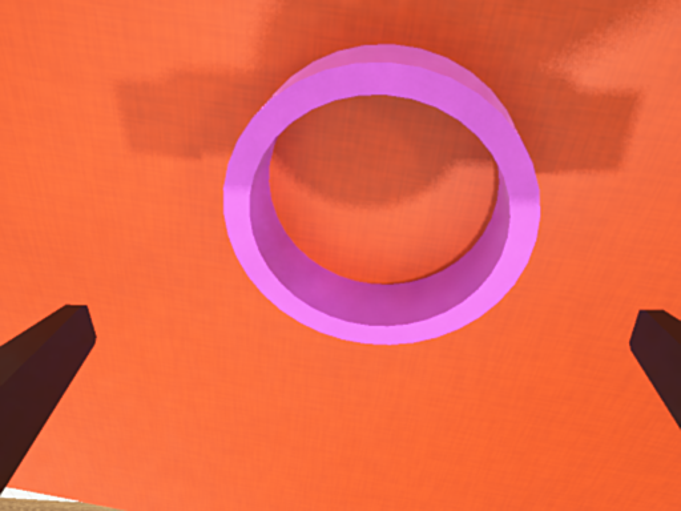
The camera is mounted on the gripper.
the surface at [295, 208] or the surface at [260, 20] nearer to camera -> surface at [260, 20]
what depth is the surface at [656, 252] at
(Unit: mm) No need to be exact. Just the number. -> 170
i need the depth for the surface at [307, 491]
(Unit: mm) No need to be exact. Just the number. -> 266
For this image, determine the depth of the surface at [466, 173]. (Unit: mm) No need to be exact. Just the number. -> 164
Distance of the surface at [83, 185] from the lens in mm? No need to be exact. Just the number. -> 185
Would you say the surface at [112, 206] lies more than 300 millimetres from where the camera is? -> No.
What's the length of the vector from the surface at [112, 206] to the surface at [260, 20] in mm? No need to be exact. Just the number. -> 88
